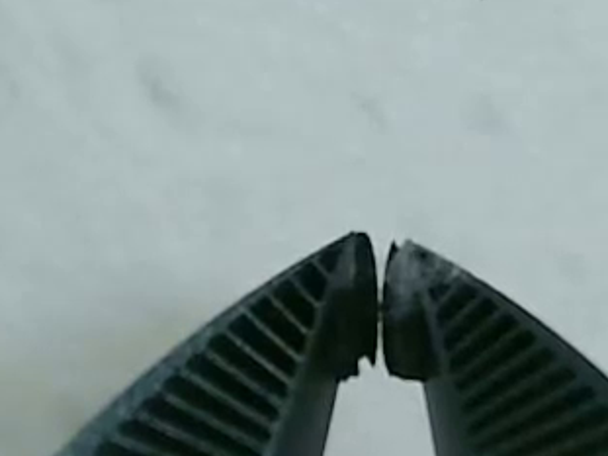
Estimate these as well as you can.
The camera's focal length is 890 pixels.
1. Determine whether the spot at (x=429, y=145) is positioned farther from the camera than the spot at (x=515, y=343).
Yes.
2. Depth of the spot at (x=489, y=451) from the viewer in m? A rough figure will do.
Looking through the camera, the spot at (x=489, y=451) is about 0.10 m away.
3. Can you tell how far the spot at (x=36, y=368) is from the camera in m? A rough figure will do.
The spot at (x=36, y=368) appears at a camera distance of 0.17 m.
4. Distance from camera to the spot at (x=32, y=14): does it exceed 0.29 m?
No.
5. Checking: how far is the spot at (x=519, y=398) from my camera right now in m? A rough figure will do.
The camera sees the spot at (x=519, y=398) at a depth of 0.10 m.
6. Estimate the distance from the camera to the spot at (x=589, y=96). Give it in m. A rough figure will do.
Along the camera's viewing axis, the spot at (x=589, y=96) is 0.19 m out.
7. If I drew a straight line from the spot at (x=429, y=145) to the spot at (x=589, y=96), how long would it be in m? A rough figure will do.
The spot at (x=429, y=145) and the spot at (x=589, y=96) sit about 0.04 m from each other.
